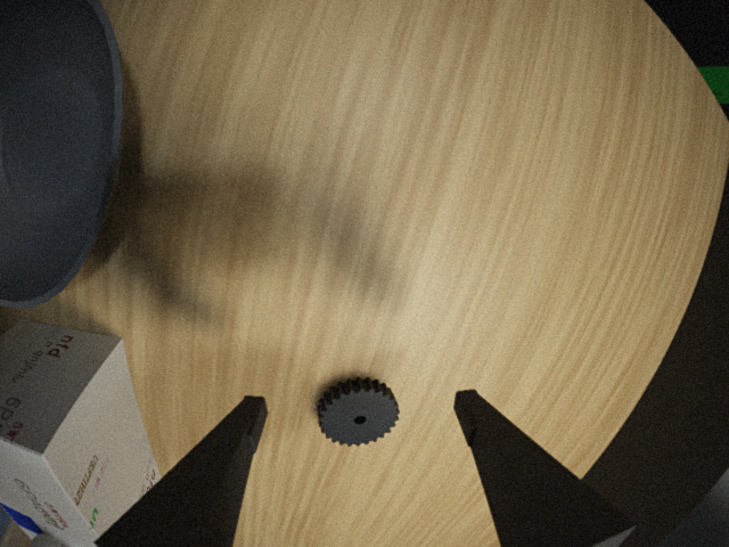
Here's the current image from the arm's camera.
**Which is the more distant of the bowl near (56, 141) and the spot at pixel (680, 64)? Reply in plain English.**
Ranking the bowl near (56, 141) and the spot at pixel (680, 64) by depth, the farther comes out as the spot at pixel (680, 64).

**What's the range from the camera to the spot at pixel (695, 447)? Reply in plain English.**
Seen from the camera, the spot at pixel (695, 447) lies at a depth of 18.1 cm.

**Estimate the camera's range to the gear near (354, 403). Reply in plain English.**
Looking through the camera, the gear near (354, 403) is about 16.5 cm away.

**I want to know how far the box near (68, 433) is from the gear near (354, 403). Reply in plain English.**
The straight-line distance between the box near (68, 433) and the gear near (354, 403) is 13.6 cm.

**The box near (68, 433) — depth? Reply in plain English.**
From where the picture was taken, the box near (68, 433) is about 8.2 cm away.

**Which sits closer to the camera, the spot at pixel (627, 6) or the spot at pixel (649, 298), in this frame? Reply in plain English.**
Out of the spot at pixel (627, 6) and the spot at pixel (649, 298), closest to the camera is the spot at pixel (627, 6).

